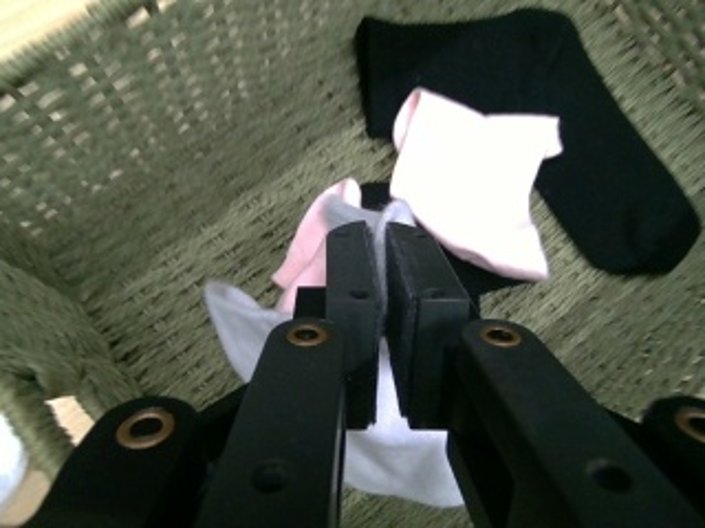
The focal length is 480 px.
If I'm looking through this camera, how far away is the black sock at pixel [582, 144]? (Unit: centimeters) 29.3 cm.
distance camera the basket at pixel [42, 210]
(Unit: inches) 8.7 in.
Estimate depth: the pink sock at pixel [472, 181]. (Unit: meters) 0.268 m.
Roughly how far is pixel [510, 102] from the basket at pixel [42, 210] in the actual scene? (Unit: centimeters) 26.0 cm.
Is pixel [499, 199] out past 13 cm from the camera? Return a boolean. True
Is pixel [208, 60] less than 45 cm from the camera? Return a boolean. True
